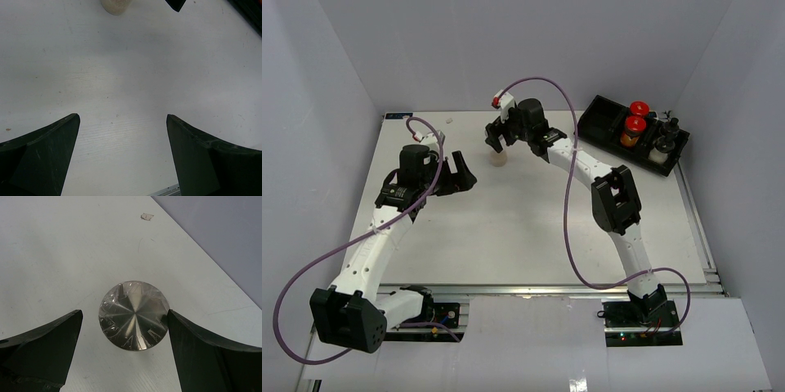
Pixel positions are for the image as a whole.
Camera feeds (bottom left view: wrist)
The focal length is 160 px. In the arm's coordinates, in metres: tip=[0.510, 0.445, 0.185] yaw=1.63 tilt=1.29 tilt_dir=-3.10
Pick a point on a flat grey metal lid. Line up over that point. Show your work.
Flat grey metal lid: pixel (134, 315)
Going straight down, the gripper lands at: (124, 314)
Offset right in the picture ≈ 0.009 m
Offset up in the picture ≈ -0.002 m
Picture right, in the arm's axes = (cos(yaw), sin(yaw)) = (cos(1.63), sin(1.63)) = (-0.059, 0.998)
Picture up, in the arm's axes = (-sin(yaw), cos(yaw)) = (-0.998, -0.059)
Move = offset right × picture right + offset up × picture up = 0.009 × (-0.059, 0.998) + (-0.002) × (-0.998, -0.059) = (0.001, 0.009) m
Target = tip + move = (0.510, 0.445) + (0.001, 0.009) = (0.511, 0.454) m
Length of the move = √(0.001² + 0.009²) = 0.009 m
Lined up before moving (within 0.02 m)? 0.009 < 0.02, so yes
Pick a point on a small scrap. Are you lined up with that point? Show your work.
Small scrap: pixel (146, 216)
Going straight down, the gripper lands at: (124, 314)
Offset right in the picture ≈ 0.050 m
Offset up in the picture ≈ 0.292 m
Picture right, in the arm's axes = (cos(yaw), sin(yaw)) = (cos(1.63), sin(1.63)) = (-0.059, 0.998)
Picture up, in the arm's axes = (-sin(yaw), cos(yaw)) = (-0.998, -0.059)
Move = offset right × picture right + offset up × picture up = 0.050 × (-0.059, 0.998) + 0.292 × (-0.998, -0.059) = (-0.294, 0.033) m
Target = tip + move = (0.510, 0.445) + (-0.294, 0.033) = (0.216, 0.478) m
Length of the move = √((-0.294)² + 0.033²) = 0.296 m
Lined up (within 0.02 m)? 0.296 ≥ 0.02, so no
